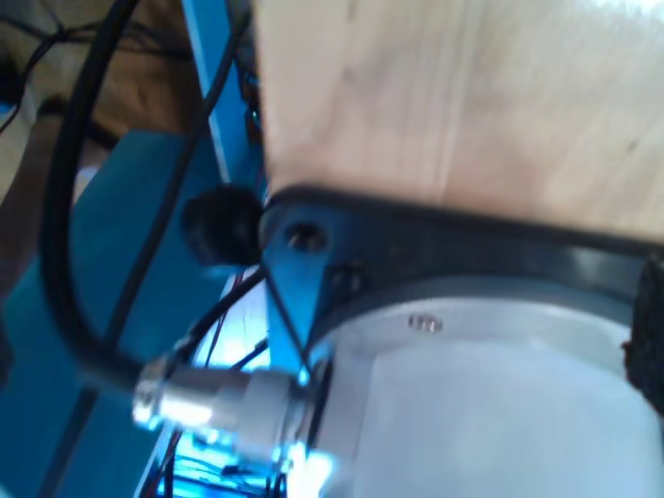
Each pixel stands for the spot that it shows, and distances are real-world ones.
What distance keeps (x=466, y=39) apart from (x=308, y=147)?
40mm

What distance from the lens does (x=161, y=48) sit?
3.498 ft

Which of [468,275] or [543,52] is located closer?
[543,52]

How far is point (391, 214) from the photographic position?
0.460ft

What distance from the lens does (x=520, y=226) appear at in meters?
0.138

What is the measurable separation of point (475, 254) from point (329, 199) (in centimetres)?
3.6

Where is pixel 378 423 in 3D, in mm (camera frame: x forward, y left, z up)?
(156, -12, -42)

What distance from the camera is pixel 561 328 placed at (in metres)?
0.156

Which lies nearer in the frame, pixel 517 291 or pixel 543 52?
pixel 543 52

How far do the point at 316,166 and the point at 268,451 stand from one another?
0.082m

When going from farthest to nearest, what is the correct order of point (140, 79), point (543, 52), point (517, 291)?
point (140, 79) > point (517, 291) > point (543, 52)

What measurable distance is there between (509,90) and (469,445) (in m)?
0.077

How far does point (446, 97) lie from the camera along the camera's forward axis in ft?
0.394

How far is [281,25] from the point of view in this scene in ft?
0.382

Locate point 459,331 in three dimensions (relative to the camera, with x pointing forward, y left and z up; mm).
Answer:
(163, -33, -20)

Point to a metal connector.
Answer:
[208,400]

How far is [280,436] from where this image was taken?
169mm

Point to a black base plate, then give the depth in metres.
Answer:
(437, 244), 0.144 metres

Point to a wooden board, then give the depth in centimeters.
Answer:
[455, 92], 11.9 centimeters

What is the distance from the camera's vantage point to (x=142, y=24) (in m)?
1.039
